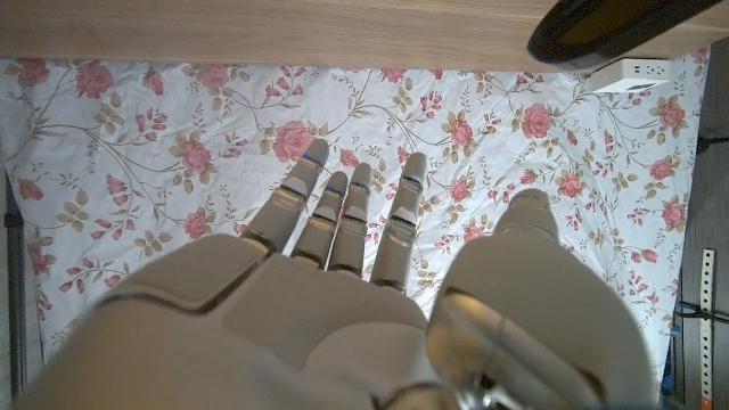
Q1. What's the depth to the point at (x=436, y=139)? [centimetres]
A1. 59.5 cm

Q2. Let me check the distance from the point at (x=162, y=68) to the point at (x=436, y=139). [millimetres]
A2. 579 mm

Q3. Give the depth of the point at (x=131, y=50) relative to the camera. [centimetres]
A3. 44.1 cm

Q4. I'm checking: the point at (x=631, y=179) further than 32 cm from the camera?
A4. yes

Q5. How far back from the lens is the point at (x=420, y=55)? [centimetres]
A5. 51.6 cm

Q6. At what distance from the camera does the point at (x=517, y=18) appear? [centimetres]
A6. 42.9 cm

